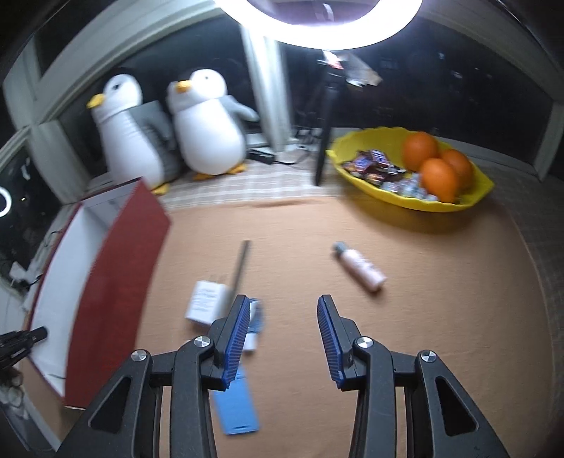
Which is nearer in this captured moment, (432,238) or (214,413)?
(214,413)

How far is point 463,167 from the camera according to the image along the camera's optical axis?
0.245 meters

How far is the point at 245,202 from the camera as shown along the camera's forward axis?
0.332 m

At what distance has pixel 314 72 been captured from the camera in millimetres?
297

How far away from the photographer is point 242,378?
18.6 cm

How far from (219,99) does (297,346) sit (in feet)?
1.223

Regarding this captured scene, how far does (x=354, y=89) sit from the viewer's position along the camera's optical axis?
25.3cm

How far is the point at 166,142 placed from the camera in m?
0.354

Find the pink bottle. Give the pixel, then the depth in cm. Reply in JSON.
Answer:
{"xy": [360, 266], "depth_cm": 22.7}

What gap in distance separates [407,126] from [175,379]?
55.4cm

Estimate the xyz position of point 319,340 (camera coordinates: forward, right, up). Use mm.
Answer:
(204, 37, -98)

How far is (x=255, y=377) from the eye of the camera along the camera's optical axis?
189 mm

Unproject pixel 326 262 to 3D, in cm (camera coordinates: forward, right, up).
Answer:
(25.6, 5.2, -2.2)

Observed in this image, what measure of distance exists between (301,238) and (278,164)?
181mm

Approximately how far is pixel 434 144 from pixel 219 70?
1.377ft

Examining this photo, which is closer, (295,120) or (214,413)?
(214,413)

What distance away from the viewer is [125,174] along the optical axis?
33.6cm

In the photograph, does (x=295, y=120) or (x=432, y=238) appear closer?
(x=432, y=238)
